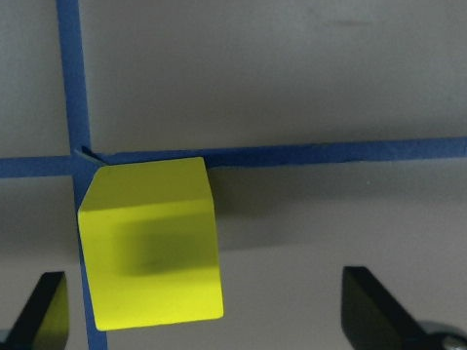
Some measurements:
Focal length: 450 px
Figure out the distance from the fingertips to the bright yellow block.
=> 2.9 cm from the fingertips.
